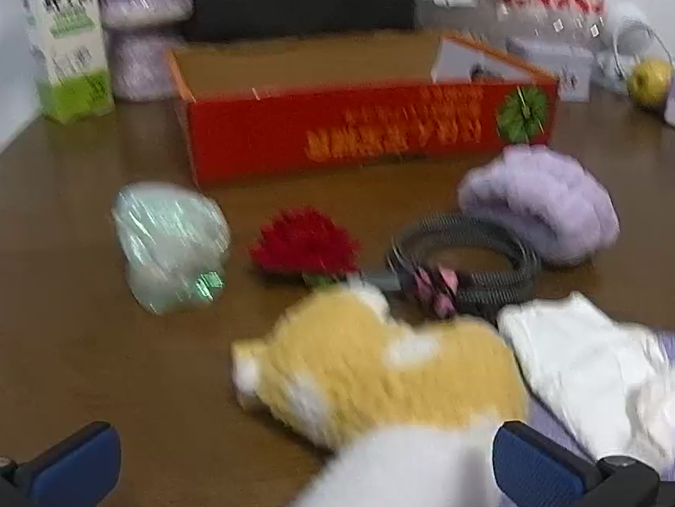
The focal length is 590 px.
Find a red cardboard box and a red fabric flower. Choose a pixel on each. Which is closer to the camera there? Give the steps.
Red cardboard box: at (320, 101), depth: about 41.5 cm
Red fabric flower: at (303, 239), depth: about 30.5 cm
Depths: 30.5 < 41.5
Answer: red fabric flower
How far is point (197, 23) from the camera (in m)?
0.618
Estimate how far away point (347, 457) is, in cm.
17.1
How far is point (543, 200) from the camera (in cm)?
30.7
